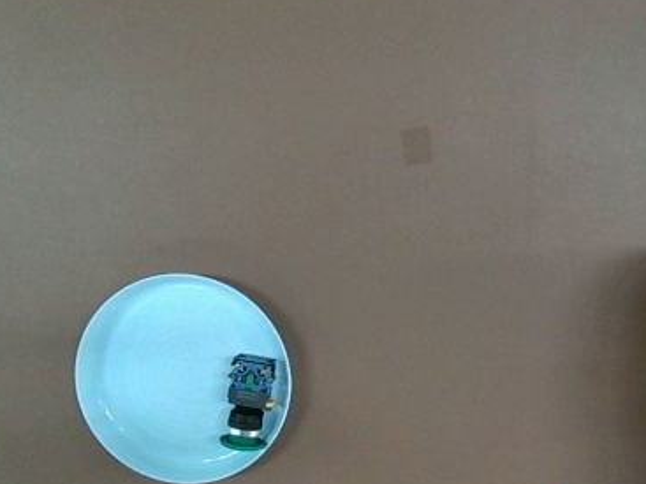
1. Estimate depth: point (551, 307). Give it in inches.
22.5 in
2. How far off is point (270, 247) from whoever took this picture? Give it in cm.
59.8 cm
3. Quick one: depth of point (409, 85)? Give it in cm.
58.0 cm
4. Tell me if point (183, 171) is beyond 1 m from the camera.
No
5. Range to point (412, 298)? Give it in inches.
23.0 in
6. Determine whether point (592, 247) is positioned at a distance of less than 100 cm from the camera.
Yes
